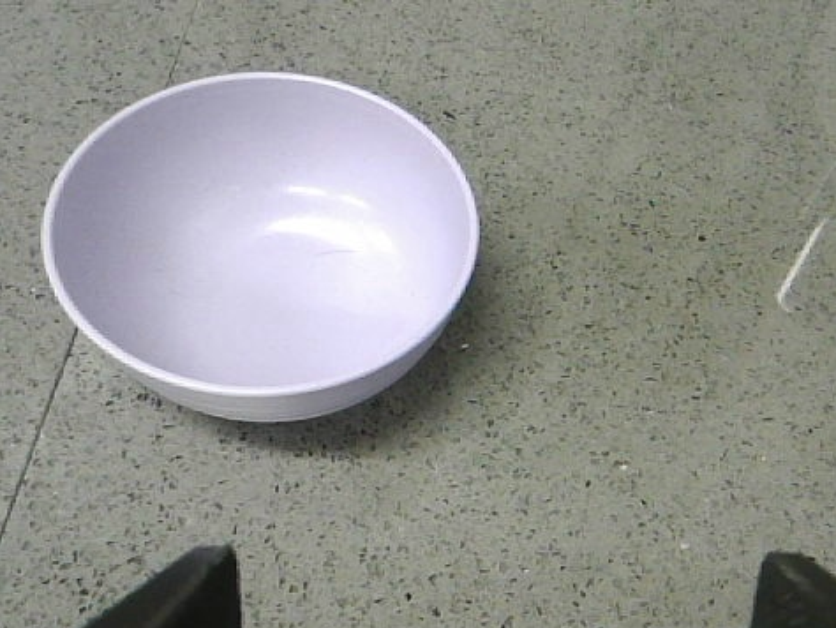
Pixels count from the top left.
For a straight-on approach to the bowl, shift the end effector 9cm left and 1cm up.
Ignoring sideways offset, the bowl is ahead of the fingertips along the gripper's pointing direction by 23cm.
